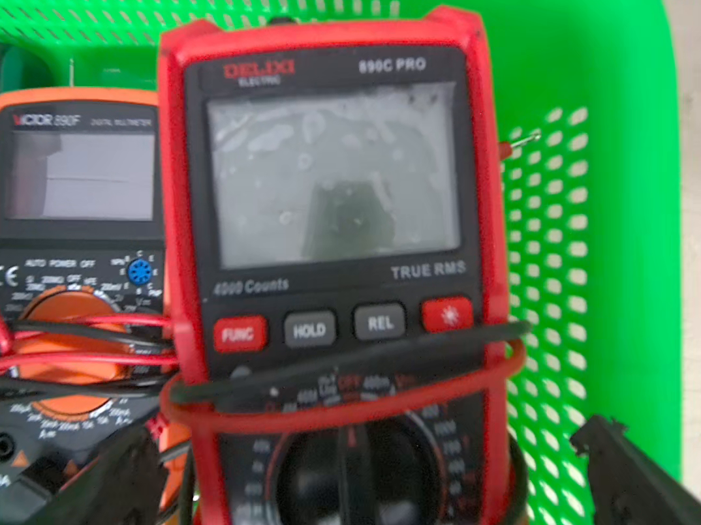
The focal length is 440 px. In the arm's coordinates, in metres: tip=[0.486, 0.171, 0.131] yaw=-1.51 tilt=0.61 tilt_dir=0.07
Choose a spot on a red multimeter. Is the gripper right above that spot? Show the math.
Red multimeter: pixel (336, 196)
Going straight down, the gripper lands at: (375, 452)
Gap right in the image: about -0.009 m
Gap up in the image: about 0.053 m
Image right, in the arm's axes = (cos(yaw), sin(yaw)) = (cos(-1.51), sin(-1.51)) = (0.061, -0.998)
Image up, in the arm's axes = (-sin(yaw), cos(yaw)) = (0.998, 0.061)
Move = gap right * image right + gap up * image up = -0.009 * (0.061, -0.998) + 0.053 * (0.998, 0.061) = (0.052, 0.012) m
Goal = tip + move = (0.486, 0.171) + (0.052, 0.012) = (0.538, 0.183) m
Length of the move = sqrt(0.052^2 + 0.012^2) = 0.053 m
Lined up (within 0.02 m)? 0.053 >= 0.02, so no
